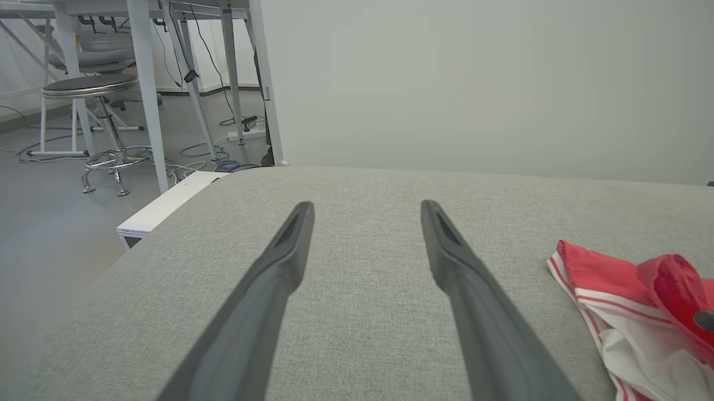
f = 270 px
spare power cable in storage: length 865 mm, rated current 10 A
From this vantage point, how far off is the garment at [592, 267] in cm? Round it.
about 25 cm

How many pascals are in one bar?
One bar is 100,000 pascals.

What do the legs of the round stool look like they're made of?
They look like shiny metal, probably chrome-plated.

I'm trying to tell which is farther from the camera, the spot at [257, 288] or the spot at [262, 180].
the spot at [262, 180]

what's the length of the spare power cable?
865 mm

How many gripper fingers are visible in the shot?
There are two gripper fingers visible.

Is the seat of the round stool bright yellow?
No, the stool's seat is dark.

